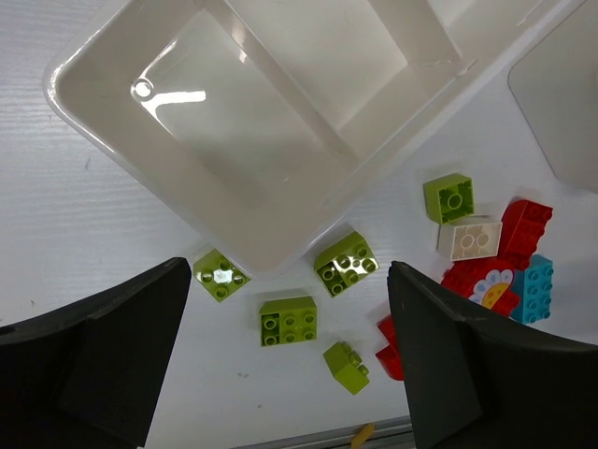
Q1. What's the small green lego at (x=343, y=362)'s width in mm? Roughly is fine. Digits only.
A1. 29

Q2. How far does the green cube at (x=449, y=194) lie from the point of view of this shot in mm? Roughly is fine. Digits only.
A2. 294

Q3. Check the length of the small green lego at (x=343, y=362). Report lengths in mm. Roughly is fine. Digits only.
A3. 43

Q4. The wider green lego at (x=348, y=261) — how wide is it in reality in mm? Roughly is fine. Digits only.
A4. 45

Q5. Please work out how wide the green cube at (x=449, y=194) is. Report lengths in mm. Roughly is fine. Digits only.
A5. 38

Q6. The wider green lego at (x=348, y=261) — depth in mm? Roughly is fine. Digits only.
A6. 290

